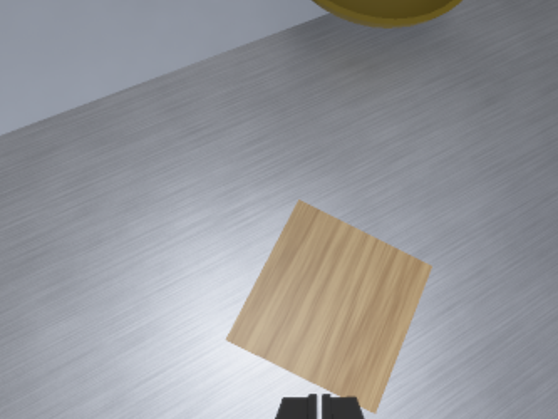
How far is the block at (332, 305) from where the picture was taken?
A: 23.1cm
B: 3.8cm
C: 6.9cm
D: 12.6cm

D

in the picture how much farther away the spot at (222, 233) is than the spot at (404, 267)
A: 4.7cm
B: 9.4cm
C: 13.3cm
D: 6.6cm

A

Could you estimate how far the spot at (533, 356) is from the camera?
A: 16.9cm
B: 9.2cm

A

